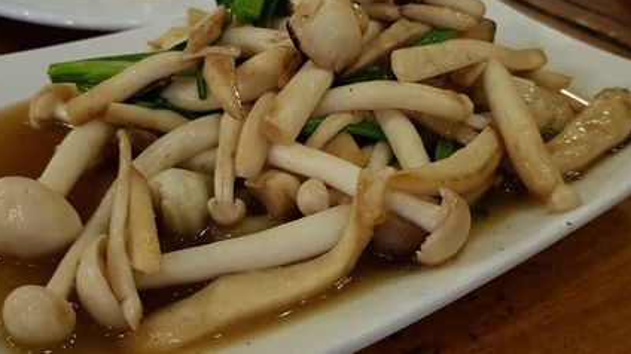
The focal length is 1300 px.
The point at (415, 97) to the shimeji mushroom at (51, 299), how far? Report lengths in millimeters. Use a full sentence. The vector from the point at (415, 97) to the shimeji mushroom at (51, 299) has a length of 98 millimeters.
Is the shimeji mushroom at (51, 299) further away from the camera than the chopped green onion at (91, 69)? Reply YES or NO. NO
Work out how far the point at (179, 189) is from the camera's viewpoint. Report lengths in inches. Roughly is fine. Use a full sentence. The point at (179, 189) lies at roughly 12 inches from the camera.
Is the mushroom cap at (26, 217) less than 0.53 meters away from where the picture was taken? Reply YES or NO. YES
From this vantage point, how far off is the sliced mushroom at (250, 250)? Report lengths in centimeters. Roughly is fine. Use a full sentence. The distance between the lens and the sliced mushroom at (250, 250) is 29 centimeters.
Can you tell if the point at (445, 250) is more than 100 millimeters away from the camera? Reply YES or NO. YES
